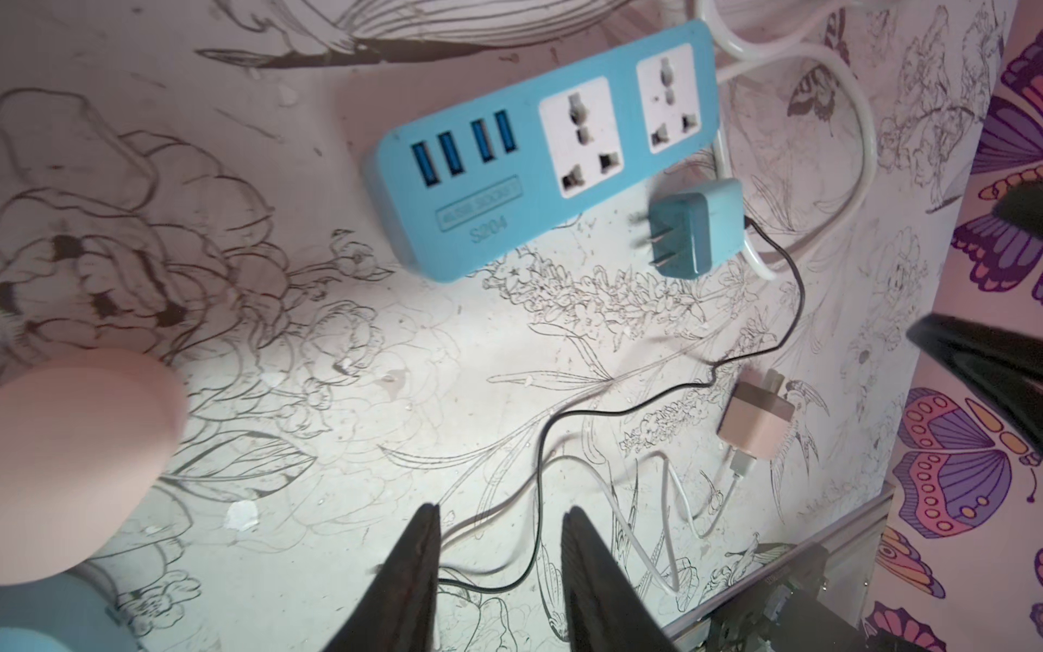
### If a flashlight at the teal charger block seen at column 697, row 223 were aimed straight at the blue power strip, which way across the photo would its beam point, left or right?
left

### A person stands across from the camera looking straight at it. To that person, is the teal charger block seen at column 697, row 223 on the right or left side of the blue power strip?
left

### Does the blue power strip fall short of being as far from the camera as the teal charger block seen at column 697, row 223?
yes

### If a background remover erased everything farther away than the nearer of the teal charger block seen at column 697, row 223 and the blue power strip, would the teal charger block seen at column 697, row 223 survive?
no

